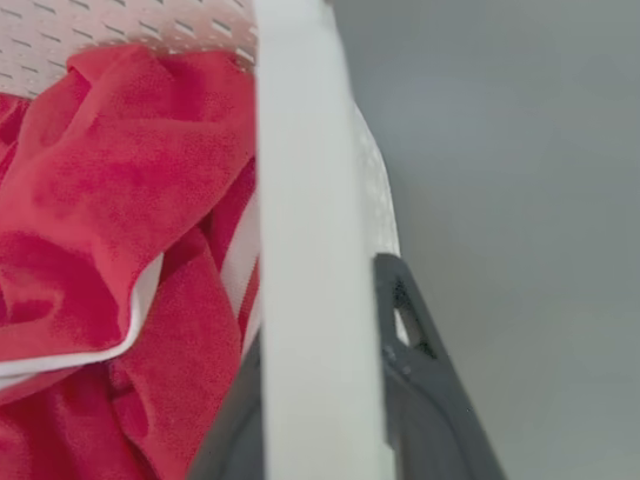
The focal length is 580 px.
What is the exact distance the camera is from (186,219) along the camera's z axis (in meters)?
0.163

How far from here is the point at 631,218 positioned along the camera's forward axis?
7.63 inches

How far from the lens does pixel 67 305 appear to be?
0.158 metres

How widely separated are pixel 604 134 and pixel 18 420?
20.3 cm

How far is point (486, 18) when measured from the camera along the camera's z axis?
21.5 cm

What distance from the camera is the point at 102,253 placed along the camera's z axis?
0.156 m

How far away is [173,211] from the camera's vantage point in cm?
16.2

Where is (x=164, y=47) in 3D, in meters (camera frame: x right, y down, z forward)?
(-0.051, -0.063, 0.189)

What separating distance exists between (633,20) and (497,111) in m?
0.054

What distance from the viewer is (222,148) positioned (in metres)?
0.164

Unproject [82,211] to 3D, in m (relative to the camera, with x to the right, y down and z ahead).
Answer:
(-0.063, -0.008, 0.156)

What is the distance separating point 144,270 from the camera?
0.159 meters

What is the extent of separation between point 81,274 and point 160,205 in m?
0.029

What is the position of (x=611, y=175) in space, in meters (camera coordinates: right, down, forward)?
(0.100, -0.022, 0.196)

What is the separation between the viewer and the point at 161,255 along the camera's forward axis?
0.167 meters
